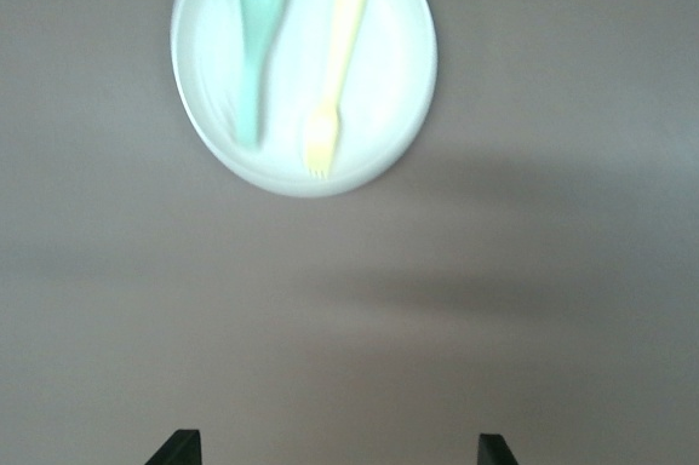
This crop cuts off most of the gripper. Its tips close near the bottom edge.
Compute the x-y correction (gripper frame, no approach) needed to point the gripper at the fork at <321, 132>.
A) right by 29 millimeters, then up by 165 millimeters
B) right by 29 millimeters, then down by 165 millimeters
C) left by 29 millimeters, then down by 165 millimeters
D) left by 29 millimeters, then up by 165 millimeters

D) left by 29 millimeters, then up by 165 millimeters

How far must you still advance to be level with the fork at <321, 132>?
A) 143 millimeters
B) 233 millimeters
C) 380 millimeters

B) 233 millimeters

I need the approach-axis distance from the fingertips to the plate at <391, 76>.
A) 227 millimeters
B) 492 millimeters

A) 227 millimeters

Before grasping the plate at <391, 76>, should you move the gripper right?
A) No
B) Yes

B) Yes

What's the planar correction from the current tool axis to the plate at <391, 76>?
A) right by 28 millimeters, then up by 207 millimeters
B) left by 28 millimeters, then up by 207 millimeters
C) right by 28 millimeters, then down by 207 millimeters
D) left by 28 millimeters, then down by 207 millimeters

A) right by 28 millimeters, then up by 207 millimeters

